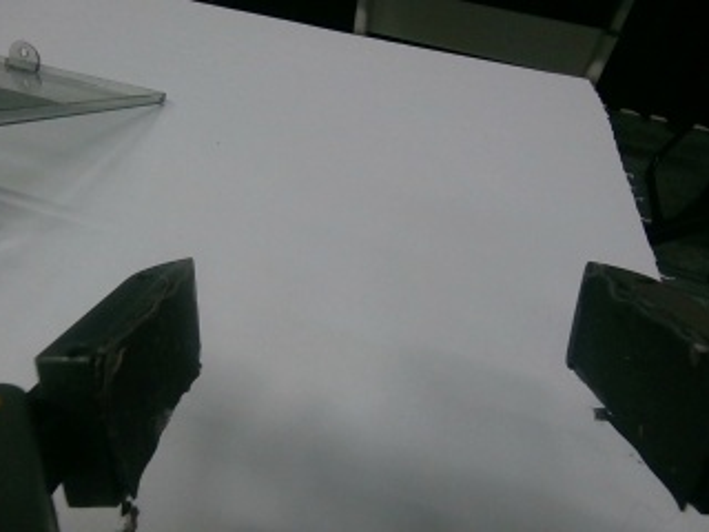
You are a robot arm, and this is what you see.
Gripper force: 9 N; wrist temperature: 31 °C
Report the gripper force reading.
9 N
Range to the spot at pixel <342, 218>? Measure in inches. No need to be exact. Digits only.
8
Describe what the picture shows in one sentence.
Two dark gripper fingers reach over a mostly bare white surface, with a clear, flat object with a small tab at the upper left and a dark background beyond the surface's edge.
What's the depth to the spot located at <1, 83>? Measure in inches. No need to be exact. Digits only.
10
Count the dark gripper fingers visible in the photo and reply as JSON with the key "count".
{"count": 2}
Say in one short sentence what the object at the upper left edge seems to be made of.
It seems to be made of clear plastic.
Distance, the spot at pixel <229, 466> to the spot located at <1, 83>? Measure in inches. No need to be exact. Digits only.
10
